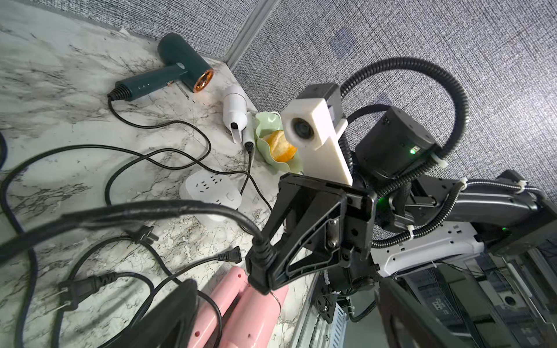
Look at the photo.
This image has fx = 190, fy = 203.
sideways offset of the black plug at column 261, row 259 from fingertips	left: 1.5 cm
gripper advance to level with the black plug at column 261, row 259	2.5 cm
